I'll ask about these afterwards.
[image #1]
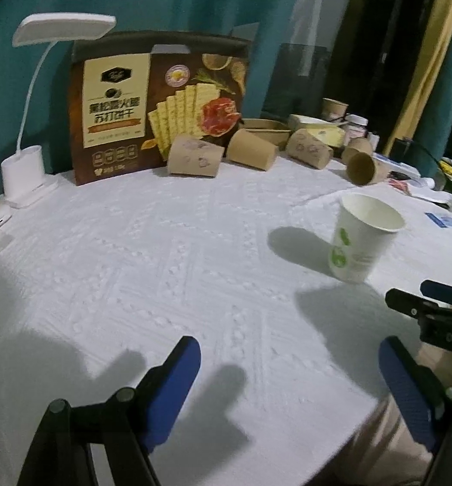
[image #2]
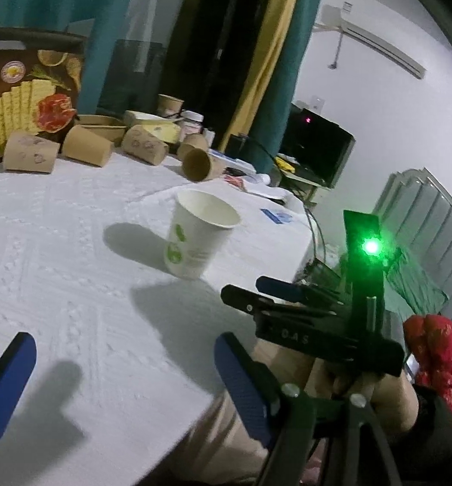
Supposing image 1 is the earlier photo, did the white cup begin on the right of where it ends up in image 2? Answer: Yes.
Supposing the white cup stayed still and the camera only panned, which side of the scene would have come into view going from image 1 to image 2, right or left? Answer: Right.
